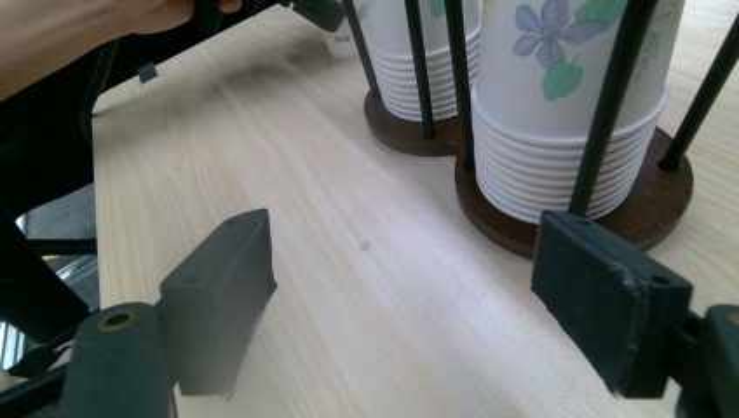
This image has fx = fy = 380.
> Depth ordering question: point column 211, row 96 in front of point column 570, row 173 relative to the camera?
no
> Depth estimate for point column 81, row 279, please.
1227 mm
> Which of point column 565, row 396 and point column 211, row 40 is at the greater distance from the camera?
point column 211, row 40
